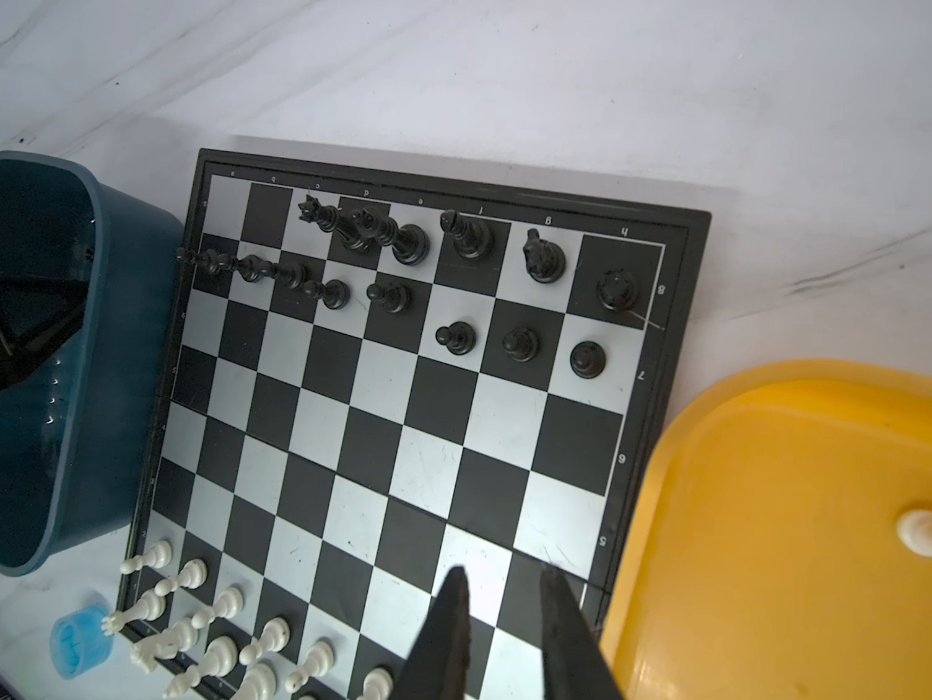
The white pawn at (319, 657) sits 19 cm from the gripper's fingertips.
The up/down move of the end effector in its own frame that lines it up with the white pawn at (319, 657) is 15 cm down.
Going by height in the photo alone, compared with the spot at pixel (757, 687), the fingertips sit higher.
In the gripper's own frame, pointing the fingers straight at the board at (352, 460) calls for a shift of 8 cm to the left and 7 cm down.
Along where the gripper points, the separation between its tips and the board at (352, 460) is 12 cm.
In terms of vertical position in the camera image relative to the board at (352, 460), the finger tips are further down.
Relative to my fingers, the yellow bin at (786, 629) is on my right.
